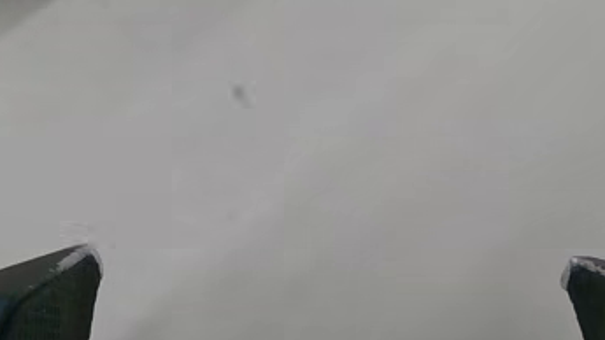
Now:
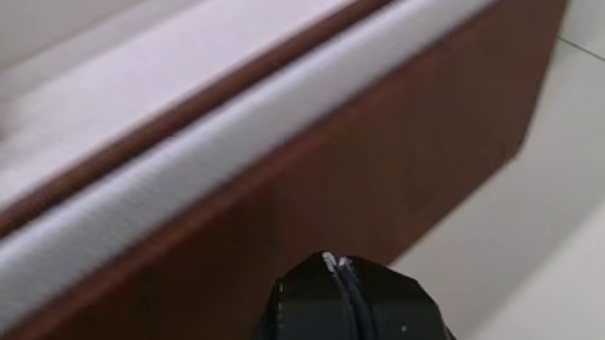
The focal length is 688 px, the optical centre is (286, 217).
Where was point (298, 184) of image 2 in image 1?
out of view
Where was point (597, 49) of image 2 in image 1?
out of view
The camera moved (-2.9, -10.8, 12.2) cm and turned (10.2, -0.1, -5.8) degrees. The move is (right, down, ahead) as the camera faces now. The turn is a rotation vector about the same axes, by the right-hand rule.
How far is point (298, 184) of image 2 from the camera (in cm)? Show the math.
Same point in image 1: out of view, so can't triangulate
Depth ≈ 9.8 cm
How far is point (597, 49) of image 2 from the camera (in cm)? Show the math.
Same point in image 1: out of view, so can't triangulate
Depth ≈ 18.8 cm
